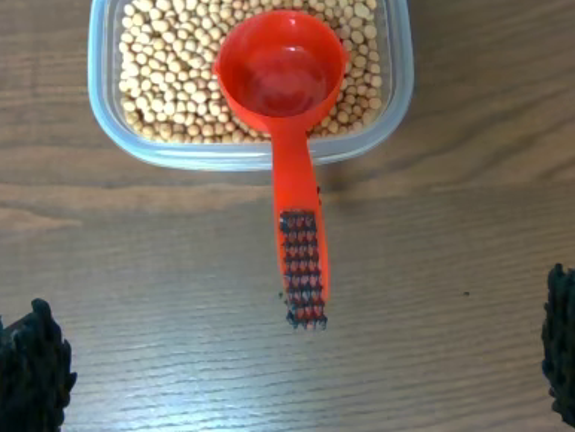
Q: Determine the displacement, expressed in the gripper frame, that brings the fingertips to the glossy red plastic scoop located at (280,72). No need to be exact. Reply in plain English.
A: Should be 0 cm left, 0 cm up and 19 cm forward.
